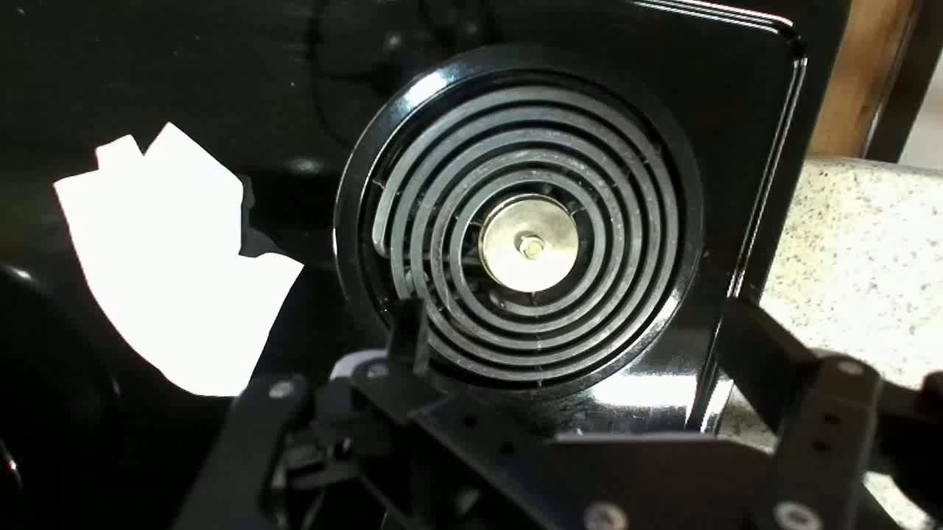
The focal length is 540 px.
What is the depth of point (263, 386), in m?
0.107
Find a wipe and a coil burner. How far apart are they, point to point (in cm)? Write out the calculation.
Wipe: at (170, 272), depth ≈ 32.8 cm
Coil burner: at (529, 243), depth ≈ 33.0 cm
Offset in the image plane ≈ 21.8 cm
Depth offset = 33.0 - 32.8 = 0.2 cm
Distance = √(offset in the image plane² + depth offset²) = √(21.8² + 0.2²) = 21.8 cm
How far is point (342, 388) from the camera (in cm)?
11.4
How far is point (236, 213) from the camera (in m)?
0.321
